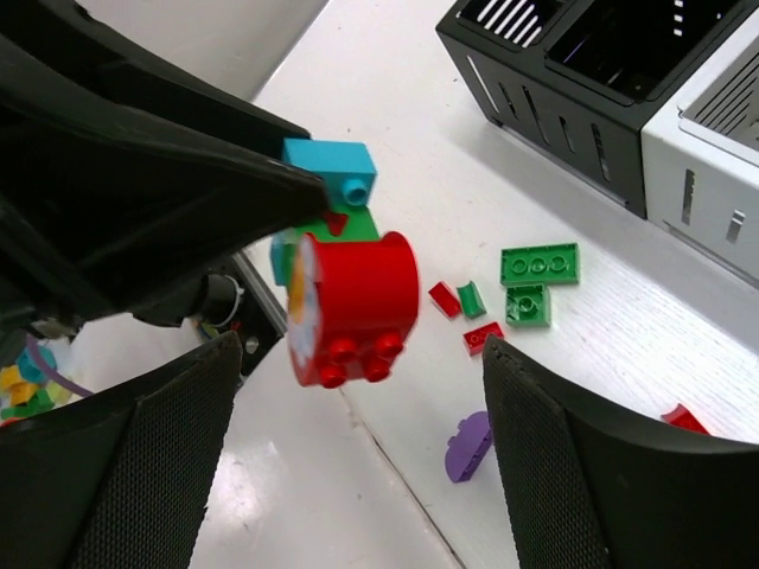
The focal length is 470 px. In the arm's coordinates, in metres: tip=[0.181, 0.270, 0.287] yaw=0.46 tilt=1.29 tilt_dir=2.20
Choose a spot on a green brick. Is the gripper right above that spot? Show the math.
Green brick: at (549, 263)
Going straight down, the gripper lands at: (360, 343)
Gap right in the picture ≈ 0.017 m
Gap up in the picture ≈ 0.123 m
Picture right, in the arm's axes = (cos(yaw), sin(yaw)) = (cos(0.46), sin(0.46)) = (0.896, 0.444)
Picture up, in the arm's axes = (-sin(yaw), cos(yaw)) = (-0.444, 0.896)
Move = gap right * picture right + gap up * picture up = 0.017 * (0.896, 0.444) + 0.123 * (-0.444, 0.896) = (-0.039, 0.118) m
New position = tip + move = (0.181, 0.270) + (-0.039, 0.118) = (0.142, 0.388) m
Length of the move = sqrt((-0.039)^2 + 0.118^2) = 0.124 m
Lined up (within 0.02 m)? 0.124 >= 0.02, so no
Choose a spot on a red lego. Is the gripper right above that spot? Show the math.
Red lego: at (354, 291)
Going straight down, the gripper lands at: (360, 343)
Gap right in the picture ≈ 0.007 m
Gap up in the picture ≈ 0.012 m
Picture right, in the arm's axes = (cos(yaw), sin(yaw)) = (cos(0.46), sin(0.46)) = (0.896, 0.444)
Picture up, in the arm's axes = (-sin(yaw), cos(yaw)) = (-0.444, 0.896)
Move = gap right * picture right + gap up * picture up = 0.007 * (0.896, 0.444) + 0.012 * (-0.444, 0.896) = (0.001, 0.014) m
New position = tip + move = (0.181, 0.270) + (0.001, 0.014) = (0.182, 0.284) m
Length of the move = sqrt(0.001^2 + 0.014^2) = 0.014 m
Lined up (within 0.02 m)? 0.014 < 0.02, so yes
